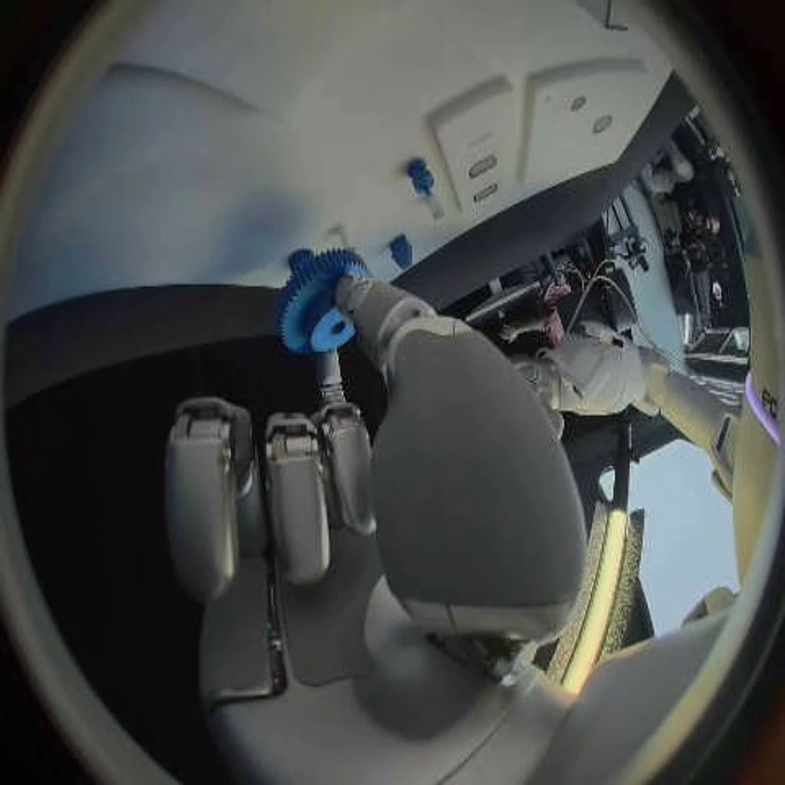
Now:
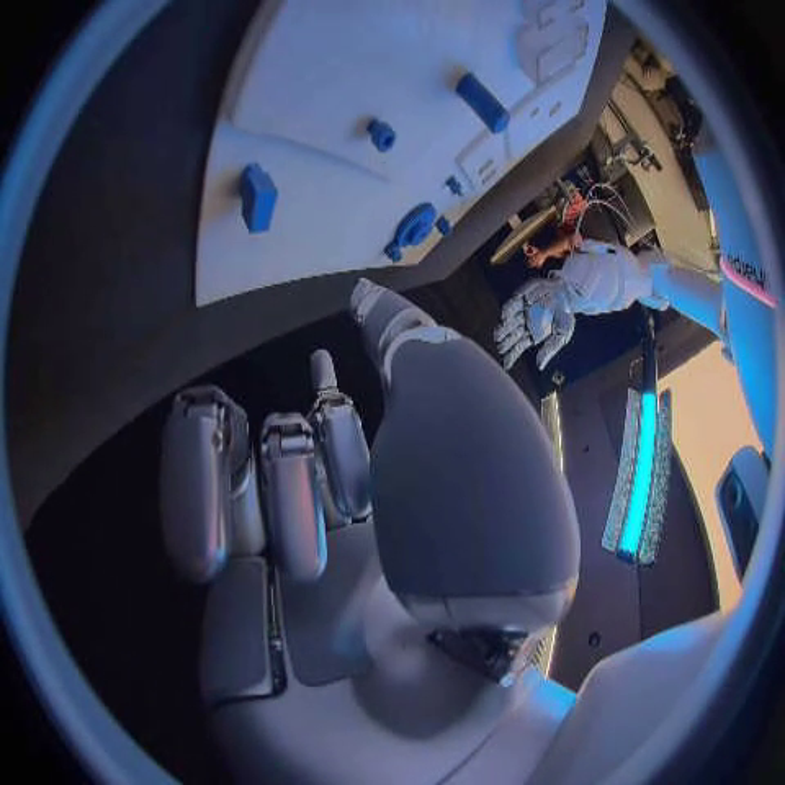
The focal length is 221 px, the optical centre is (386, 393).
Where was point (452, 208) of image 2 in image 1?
[417, 228]
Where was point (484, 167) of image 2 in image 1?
[480, 169]
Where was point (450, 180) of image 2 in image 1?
[414, 166]
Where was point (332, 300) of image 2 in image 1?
[220, 321]
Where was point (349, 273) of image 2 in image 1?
[235, 288]
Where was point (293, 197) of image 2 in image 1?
out of view
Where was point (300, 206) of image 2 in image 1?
out of view
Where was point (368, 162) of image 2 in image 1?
out of view
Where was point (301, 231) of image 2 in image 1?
out of view
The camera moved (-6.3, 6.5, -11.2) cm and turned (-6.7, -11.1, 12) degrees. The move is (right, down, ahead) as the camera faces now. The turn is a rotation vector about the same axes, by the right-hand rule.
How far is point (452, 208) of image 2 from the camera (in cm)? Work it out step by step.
Match in image 1: (417, 228)
Lens distortion: too large to triangulate
Depth by eye ≈ 28.5 cm
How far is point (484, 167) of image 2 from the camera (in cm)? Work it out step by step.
Match in image 1: (480, 169)
Lens distortion: too large to triangulate
Depth by eye ≈ 20.6 cm
